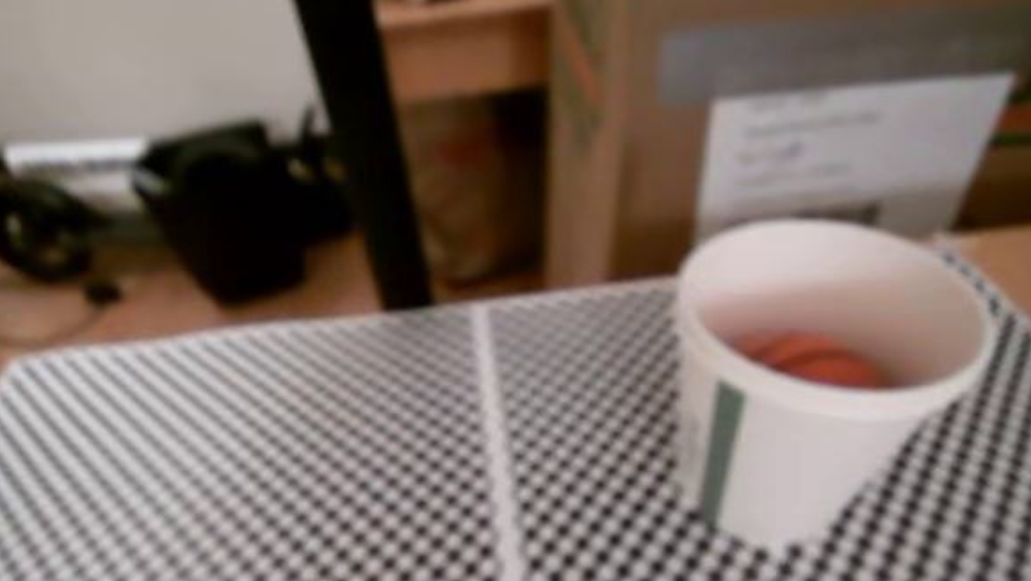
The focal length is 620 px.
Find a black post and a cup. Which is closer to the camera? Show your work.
Black post: pixel (355, 127), depth ~ 29.9 cm
Cup: pixel (798, 446), depth ~ 20.0 cm
Comparison: 20.0 < 29.9
Closer to the camera: cup
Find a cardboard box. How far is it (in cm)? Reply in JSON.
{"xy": [798, 73], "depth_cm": 40.2}
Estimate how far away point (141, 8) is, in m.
1.510
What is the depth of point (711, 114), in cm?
41.9
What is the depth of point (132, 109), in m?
1.684
